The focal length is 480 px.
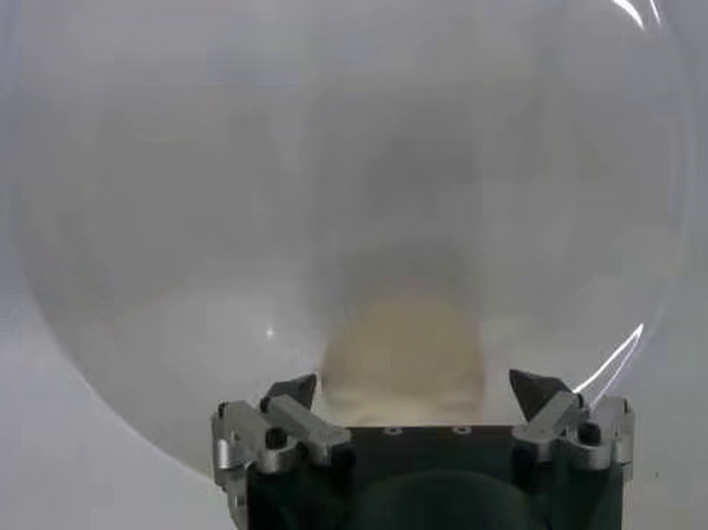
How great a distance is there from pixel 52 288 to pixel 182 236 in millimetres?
60

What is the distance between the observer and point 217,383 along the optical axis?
0.786 feet

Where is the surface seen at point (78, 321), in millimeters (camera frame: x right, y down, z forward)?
(-125, 26, 226)

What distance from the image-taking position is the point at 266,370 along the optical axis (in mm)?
241

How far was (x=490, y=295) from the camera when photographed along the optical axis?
24.0cm

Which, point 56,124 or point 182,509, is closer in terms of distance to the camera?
point 56,124

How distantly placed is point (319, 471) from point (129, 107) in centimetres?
17.3

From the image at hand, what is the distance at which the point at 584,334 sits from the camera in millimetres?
246

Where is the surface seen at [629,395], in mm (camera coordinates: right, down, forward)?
(161, 76, 262)

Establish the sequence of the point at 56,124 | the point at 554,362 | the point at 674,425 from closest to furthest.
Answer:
the point at 56,124 < the point at 554,362 < the point at 674,425

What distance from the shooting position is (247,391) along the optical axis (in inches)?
9.51

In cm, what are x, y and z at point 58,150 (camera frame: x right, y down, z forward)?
(-12.5, -4.9, 21.2)

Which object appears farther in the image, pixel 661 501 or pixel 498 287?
pixel 661 501

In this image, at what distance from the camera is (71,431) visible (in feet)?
0.788

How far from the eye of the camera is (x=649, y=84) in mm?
222

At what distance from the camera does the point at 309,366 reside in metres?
0.254

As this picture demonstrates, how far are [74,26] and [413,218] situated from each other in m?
0.163

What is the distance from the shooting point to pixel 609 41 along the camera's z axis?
8.65 inches

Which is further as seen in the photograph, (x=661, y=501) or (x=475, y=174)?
(x=661, y=501)

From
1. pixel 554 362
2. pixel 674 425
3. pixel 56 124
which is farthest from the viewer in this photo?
pixel 674 425

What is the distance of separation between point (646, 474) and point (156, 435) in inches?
11.08

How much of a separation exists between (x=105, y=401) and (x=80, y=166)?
0.110 meters

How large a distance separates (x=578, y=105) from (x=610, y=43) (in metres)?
0.032
